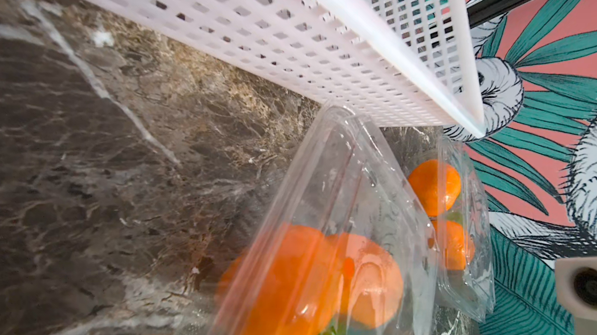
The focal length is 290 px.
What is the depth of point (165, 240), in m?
0.14
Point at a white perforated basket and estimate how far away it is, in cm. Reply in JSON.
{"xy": [263, 7], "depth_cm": 11.2}
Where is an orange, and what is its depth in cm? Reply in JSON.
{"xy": [423, 177], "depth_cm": 33.0}
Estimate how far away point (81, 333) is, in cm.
10.9
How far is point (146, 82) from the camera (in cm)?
14.2
